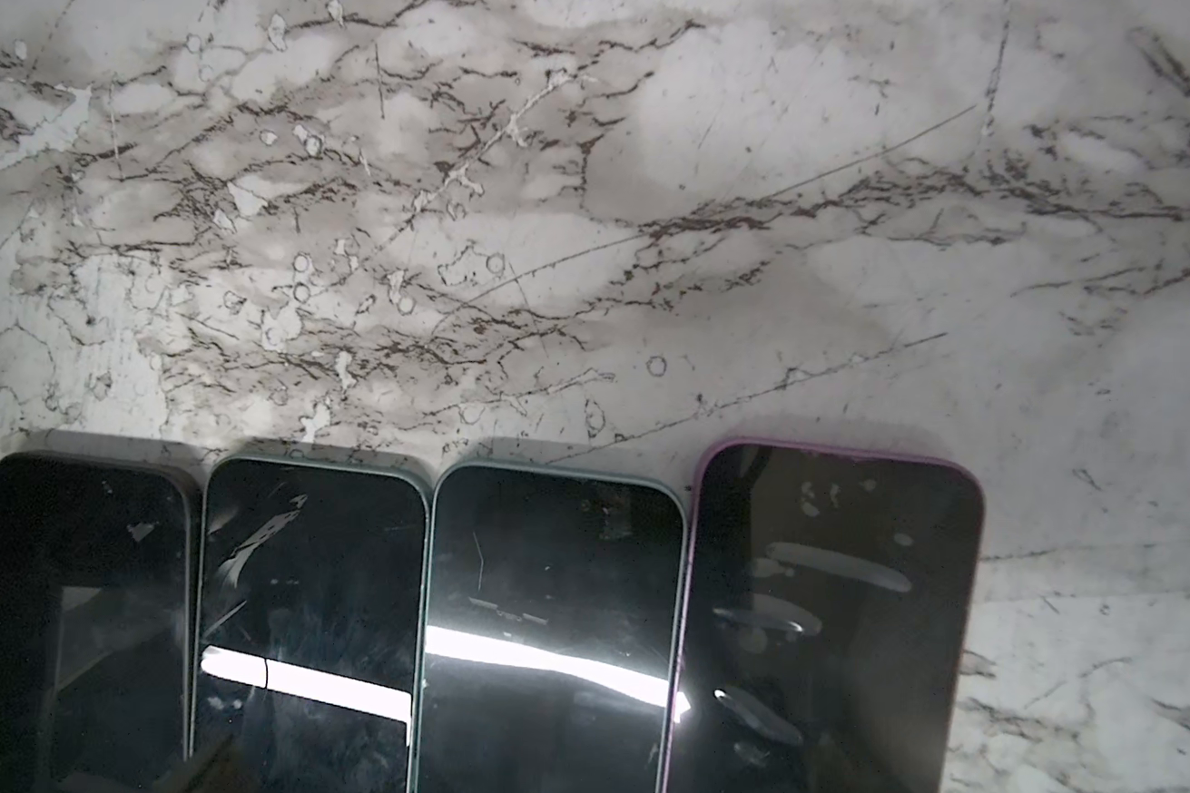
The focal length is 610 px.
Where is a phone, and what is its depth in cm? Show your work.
Pixel: (833, 541)
Opposite edges: (674, 705), (946, 736)
Span in the image = √((946 − 674)² + (736 − 705)²) = 274 px
Real span ≈ 7.0 cm
Depth = focal length × real span ÷ span in the image = 610 × 7.0 ÷ 274 = 15.6 cm
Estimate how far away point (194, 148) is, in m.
0.186
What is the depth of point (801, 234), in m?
0.164
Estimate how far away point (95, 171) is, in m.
0.191
